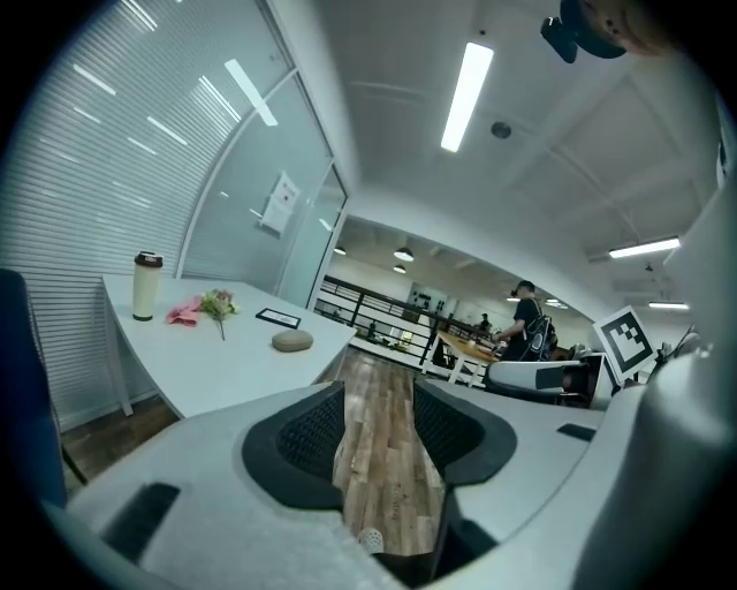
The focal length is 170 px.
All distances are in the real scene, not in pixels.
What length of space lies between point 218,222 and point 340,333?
1.04m

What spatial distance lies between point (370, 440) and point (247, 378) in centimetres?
115.8

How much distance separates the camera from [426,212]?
267.0 cm

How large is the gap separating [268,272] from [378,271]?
331.0 cm

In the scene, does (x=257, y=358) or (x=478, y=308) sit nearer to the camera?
(x=257, y=358)

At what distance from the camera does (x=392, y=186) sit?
273.7cm

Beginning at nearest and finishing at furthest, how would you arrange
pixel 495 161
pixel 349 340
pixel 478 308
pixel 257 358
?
pixel 257 358 < pixel 349 340 < pixel 495 161 < pixel 478 308

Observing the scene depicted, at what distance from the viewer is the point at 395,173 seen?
2.73 m

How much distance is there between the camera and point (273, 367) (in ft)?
1.40

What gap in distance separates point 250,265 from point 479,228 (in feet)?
10.59

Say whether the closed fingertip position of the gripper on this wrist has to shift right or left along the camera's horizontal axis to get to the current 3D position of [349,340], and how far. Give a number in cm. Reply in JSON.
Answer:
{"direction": "left", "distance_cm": 13.7}

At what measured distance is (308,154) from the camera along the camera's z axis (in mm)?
1332

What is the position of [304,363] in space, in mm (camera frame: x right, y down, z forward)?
(-218, 220, 511)

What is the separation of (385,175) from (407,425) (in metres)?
3.59

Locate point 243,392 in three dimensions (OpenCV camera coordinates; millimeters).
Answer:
(-276, 209, 291)

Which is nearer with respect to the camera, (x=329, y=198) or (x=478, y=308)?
(x=329, y=198)

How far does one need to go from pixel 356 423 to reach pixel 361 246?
4.26m

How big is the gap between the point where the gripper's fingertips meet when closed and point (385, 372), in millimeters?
2402

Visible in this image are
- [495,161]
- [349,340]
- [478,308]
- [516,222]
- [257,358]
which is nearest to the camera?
[257,358]

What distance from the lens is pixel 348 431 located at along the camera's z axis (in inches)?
42.67

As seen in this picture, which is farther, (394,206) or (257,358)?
(394,206)

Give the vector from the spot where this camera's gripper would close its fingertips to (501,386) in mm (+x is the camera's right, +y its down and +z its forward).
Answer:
(115, 35, 23)

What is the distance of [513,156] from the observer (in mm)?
1832

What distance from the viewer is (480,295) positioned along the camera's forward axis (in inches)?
171.58

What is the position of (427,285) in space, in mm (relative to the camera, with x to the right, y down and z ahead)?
(1461, -248, 4536)

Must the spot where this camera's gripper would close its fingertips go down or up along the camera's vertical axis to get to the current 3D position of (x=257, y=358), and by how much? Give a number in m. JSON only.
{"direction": "down", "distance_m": 0.132}

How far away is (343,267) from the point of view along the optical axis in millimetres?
4650
